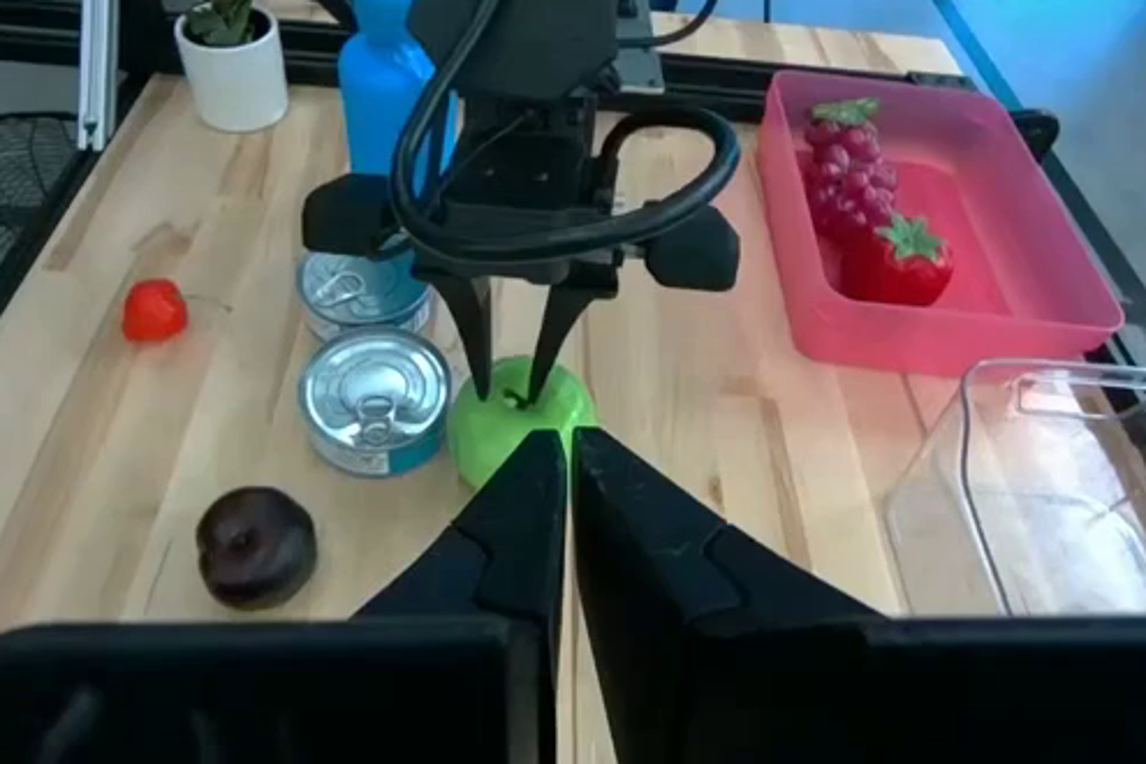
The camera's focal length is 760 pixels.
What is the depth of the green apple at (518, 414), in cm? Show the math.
Actual size ≈ 7.6 cm
Edge pixels: (449, 438), (587, 392)
Size in the image = sqrt((587 - 449)^2 + (438 - 392)^2) = 145 px
Depth = focal length * actual size / size in the image = 760 * 7.6 / 145 = 39.8 cm
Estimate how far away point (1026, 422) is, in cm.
47.8
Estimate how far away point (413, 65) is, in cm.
43.6
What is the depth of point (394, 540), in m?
0.398
